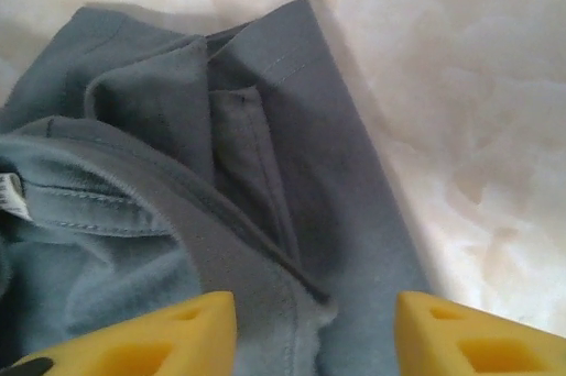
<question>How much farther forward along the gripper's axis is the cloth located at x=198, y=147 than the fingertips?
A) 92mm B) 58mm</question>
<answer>B)</answer>
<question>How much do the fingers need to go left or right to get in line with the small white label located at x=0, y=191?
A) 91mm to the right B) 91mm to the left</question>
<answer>B)</answer>
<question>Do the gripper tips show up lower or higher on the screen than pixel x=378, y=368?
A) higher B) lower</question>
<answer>A)</answer>
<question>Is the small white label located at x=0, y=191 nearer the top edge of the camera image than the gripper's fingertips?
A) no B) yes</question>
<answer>B)</answer>
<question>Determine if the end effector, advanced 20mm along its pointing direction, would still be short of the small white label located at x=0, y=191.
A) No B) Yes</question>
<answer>B)</answer>
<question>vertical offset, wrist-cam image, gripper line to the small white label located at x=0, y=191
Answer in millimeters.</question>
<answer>7mm up</answer>
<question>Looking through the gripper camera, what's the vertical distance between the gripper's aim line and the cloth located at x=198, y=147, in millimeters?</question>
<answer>12mm up</answer>
